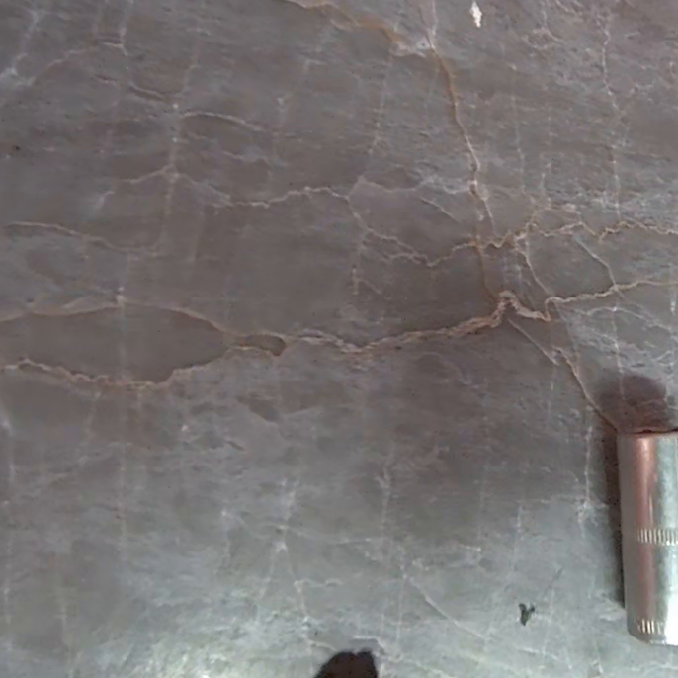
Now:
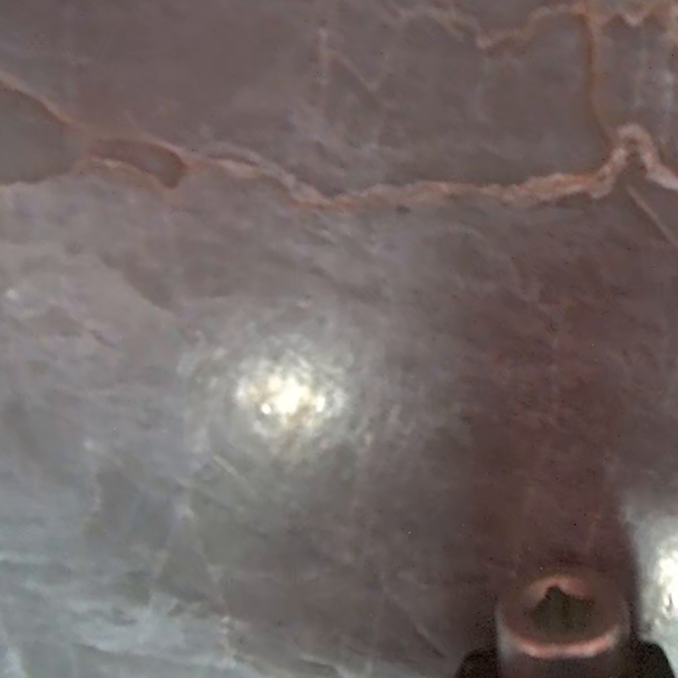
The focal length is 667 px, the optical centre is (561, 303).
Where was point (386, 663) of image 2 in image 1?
[409, 628]
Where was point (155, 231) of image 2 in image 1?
[268, 380]
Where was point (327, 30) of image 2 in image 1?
[356, 269]
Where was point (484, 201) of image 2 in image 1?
[439, 337]
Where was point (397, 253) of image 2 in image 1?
[397, 371]
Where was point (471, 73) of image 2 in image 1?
[426, 278]
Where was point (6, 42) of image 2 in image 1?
[194, 297]
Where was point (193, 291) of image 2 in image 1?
[288, 409]
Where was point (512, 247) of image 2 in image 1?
[455, 358]
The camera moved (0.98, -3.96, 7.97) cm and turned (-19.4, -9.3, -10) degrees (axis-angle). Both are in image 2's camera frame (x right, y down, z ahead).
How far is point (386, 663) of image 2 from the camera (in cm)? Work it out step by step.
Same point in image 1: (409, 628)
Lens distortion: small, but non-square pixels can throw off triangulation
Depth ≈ 9.9 cm
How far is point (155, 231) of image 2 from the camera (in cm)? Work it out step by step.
Same point in image 1: (268, 380)
Lens distortion: small
With the camera's turn undone = (268, 380) rotated by (19.4, 9.3, 10) degrees = (394, 112)
Disparity in x = 394 − 155 = 239 px
Pixels from centre = 394 − 561 = -167 px
Depth = (focal length × move right − pixels from centre × move ahead) / disparity = (667 × 0.98 − (-167) × 7.97) / 239 = (653.66 − (-1330.99)) / 239 = 1984.65 / 239 = 8.3 cm
